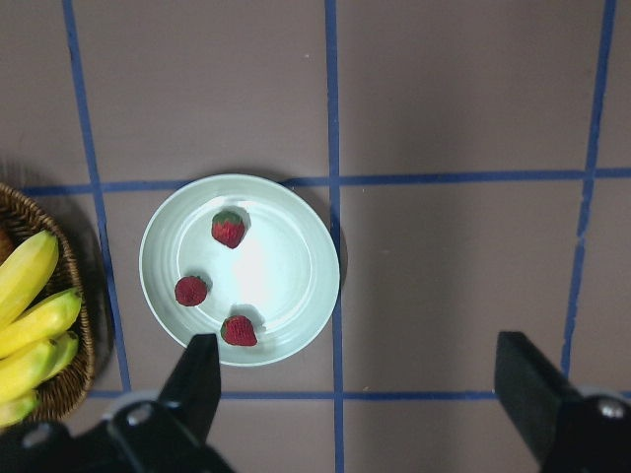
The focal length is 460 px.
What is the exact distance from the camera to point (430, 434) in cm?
51.1

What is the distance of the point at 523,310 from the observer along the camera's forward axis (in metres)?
0.467

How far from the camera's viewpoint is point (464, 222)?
0.447 metres

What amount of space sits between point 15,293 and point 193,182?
18.4 centimetres

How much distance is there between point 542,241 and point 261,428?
360 mm

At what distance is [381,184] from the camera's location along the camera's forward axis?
44.2 cm

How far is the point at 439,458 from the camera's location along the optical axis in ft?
1.700

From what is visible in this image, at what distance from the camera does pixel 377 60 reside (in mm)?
413

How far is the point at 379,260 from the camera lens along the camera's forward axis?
46.2 cm

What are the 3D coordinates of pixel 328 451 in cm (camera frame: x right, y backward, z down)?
(0.6, -52.3, 24.6)

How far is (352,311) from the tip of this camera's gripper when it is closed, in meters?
0.322

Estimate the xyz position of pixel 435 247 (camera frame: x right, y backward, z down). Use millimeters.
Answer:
(110, -455, 13)

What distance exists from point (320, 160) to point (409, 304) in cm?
17.2

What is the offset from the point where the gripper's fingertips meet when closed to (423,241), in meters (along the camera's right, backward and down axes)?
(0.087, -0.295, -0.032)

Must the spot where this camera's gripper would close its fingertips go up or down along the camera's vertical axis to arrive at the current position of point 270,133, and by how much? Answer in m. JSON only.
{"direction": "up", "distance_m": 0.134}

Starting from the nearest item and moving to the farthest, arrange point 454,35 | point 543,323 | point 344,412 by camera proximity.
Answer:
point 454,35 → point 543,323 → point 344,412

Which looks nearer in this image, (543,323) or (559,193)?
(559,193)

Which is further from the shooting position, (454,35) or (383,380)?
(383,380)

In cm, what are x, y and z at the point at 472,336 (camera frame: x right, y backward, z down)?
(15.4, -47.8, 10.5)

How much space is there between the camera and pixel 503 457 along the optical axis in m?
0.514

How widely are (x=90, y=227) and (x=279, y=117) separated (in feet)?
0.734

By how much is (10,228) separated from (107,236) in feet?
0.315

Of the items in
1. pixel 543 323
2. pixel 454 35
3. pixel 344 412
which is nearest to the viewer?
pixel 454 35

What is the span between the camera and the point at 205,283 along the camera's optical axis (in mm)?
470

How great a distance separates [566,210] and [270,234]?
0.284 meters

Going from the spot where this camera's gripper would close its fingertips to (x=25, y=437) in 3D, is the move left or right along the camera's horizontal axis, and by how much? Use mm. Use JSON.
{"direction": "left", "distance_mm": 71}

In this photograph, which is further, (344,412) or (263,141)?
(344,412)
